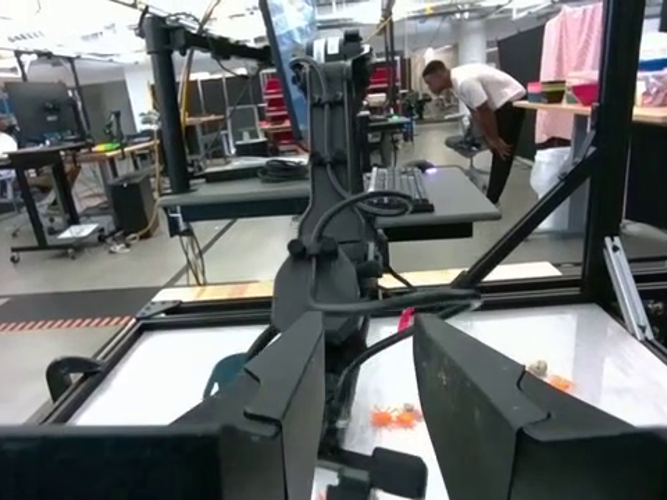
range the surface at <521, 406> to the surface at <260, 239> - 3.91 meters
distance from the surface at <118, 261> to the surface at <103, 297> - 0.76 meters
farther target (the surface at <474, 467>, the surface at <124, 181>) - the surface at <124, 181>
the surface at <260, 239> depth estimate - 3.91 meters
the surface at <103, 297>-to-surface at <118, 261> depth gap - 0.69 meters
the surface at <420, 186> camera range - 1.15 meters
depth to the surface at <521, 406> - 0.06 meters
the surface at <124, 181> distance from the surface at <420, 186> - 3.61 meters
